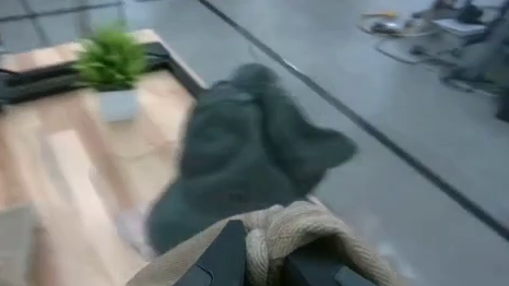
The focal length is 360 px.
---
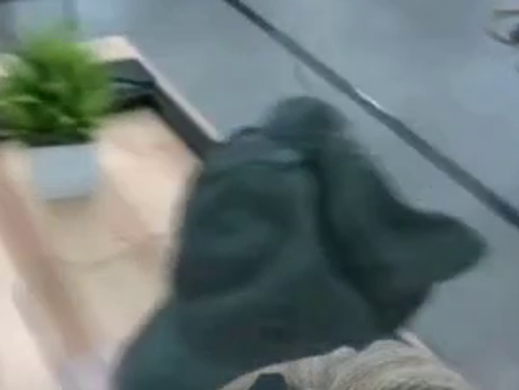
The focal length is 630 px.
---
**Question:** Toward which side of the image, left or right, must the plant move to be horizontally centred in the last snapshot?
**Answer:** right

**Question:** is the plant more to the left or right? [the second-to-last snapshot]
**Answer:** left

